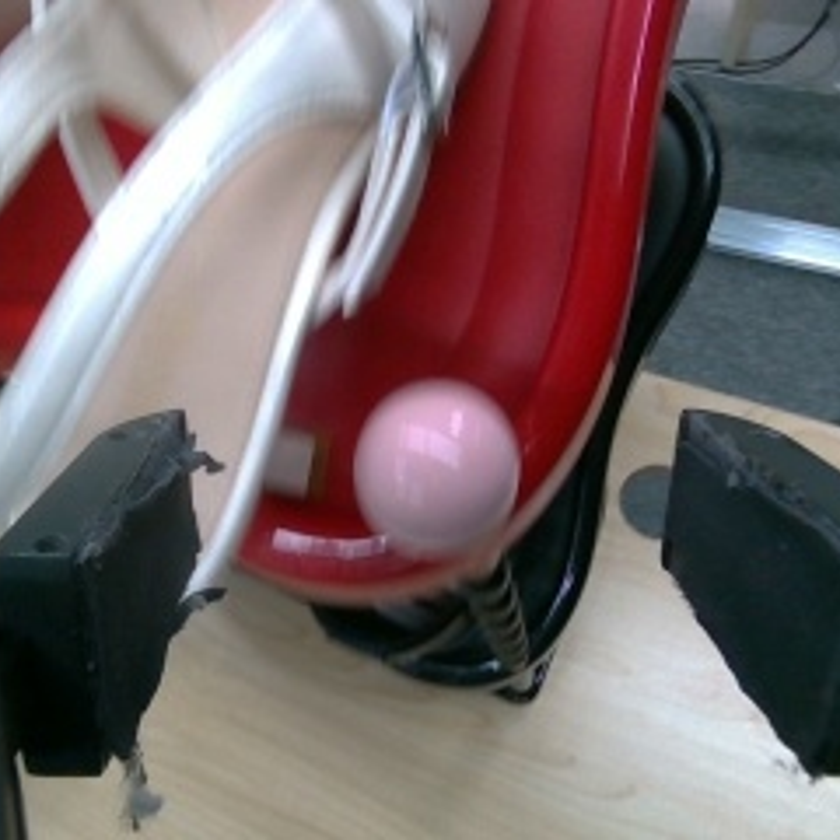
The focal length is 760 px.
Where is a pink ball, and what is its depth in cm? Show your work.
Position in the image: (435, 449)
Opposite edges: (437, 383), (437, 554)
Apparent span = 554 - 383 = 171 px
Real span ≈ 3.3 cm
Depth = focal length × real span / apparent span = 760 × 3.3 / 171 = 14.7 cm
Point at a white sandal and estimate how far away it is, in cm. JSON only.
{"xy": [358, 71], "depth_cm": 12.9}
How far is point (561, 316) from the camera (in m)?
0.16
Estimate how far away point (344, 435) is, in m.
0.18
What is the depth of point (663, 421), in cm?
49.7
